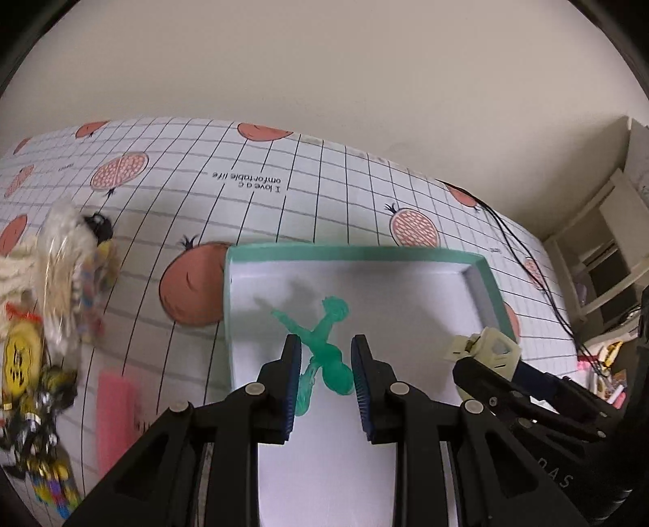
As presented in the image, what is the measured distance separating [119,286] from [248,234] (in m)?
0.11

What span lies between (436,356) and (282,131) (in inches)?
11.62

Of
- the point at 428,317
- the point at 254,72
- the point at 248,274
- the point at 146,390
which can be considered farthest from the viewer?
the point at 254,72

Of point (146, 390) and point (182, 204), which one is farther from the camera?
point (182, 204)

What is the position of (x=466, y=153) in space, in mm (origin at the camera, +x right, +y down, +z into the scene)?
(240, -209, 327)

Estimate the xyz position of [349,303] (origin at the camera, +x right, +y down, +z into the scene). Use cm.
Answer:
(1.8, 1.8, 17.7)

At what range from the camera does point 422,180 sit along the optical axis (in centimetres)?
29.9

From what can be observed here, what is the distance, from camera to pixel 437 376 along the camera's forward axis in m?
0.17

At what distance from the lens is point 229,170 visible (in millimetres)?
214

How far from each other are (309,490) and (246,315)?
0.391ft

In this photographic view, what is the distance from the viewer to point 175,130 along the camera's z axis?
226 millimetres

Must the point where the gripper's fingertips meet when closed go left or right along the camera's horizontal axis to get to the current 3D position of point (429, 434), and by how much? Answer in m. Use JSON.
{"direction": "right", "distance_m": 0.030}

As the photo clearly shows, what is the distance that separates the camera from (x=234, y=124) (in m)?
0.25

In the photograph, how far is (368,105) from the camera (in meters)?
0.29

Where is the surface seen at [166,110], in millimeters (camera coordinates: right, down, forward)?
(-241, -259, 262)

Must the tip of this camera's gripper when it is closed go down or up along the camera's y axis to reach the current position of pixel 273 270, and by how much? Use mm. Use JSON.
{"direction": "up", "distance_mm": 40}

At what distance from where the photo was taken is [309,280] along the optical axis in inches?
6.93

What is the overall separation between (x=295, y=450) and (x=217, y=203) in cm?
19.5

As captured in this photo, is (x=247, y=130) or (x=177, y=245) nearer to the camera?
(x=177, y=245)

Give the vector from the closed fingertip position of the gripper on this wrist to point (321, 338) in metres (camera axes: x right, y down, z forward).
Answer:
(-0.001, -0.001, 0.009)

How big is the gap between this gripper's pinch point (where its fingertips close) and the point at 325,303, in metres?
0.04

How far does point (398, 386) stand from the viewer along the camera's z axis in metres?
0.08

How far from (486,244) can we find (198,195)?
343 mm

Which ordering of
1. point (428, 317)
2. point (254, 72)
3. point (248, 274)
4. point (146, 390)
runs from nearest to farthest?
point (146, 390)
point (248, 274)
point (428, 317)
point (254, 72)

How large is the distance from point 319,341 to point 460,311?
0.483 ft

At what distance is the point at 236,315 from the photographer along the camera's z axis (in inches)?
5.91

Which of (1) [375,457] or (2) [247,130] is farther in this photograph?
(2) [247,130]
